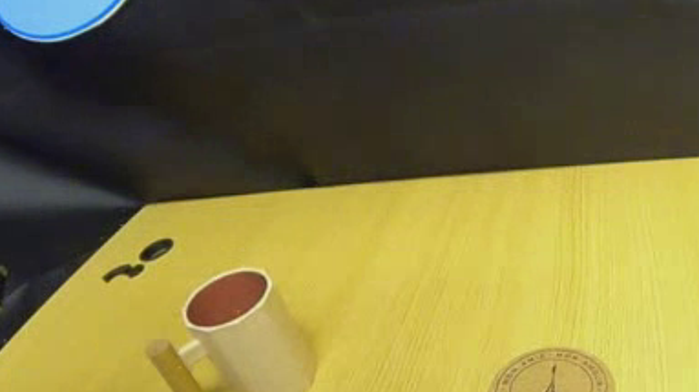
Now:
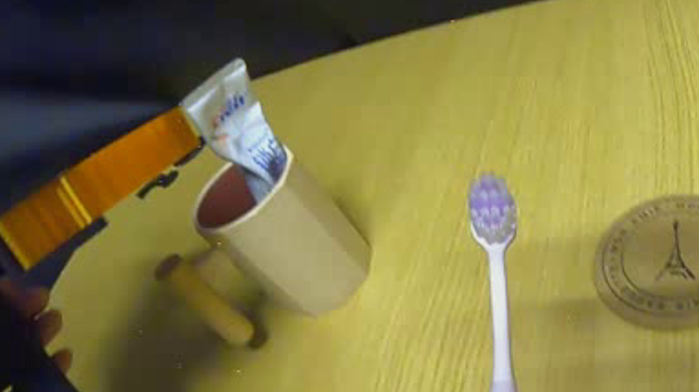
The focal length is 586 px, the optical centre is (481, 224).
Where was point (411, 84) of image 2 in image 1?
[360, 229]
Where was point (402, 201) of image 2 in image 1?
[344, 328]
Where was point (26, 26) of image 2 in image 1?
[35, 95]
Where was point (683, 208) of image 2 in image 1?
[562, 357]
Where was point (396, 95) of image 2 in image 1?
[346, 236]
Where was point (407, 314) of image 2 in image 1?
out of view
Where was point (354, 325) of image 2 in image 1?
out of view
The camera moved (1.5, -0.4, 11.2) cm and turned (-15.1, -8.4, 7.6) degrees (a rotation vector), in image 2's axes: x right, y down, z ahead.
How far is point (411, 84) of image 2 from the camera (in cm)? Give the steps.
In image 1: (360, 229)
Lens distortion: too large to triangulate
Depth by eye ≈ 56.0 cm
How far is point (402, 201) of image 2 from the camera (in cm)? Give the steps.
In image 1: (344, 328)
Lens distortion: too large to triangulate
Depth by eye ≈ 43.7 cm
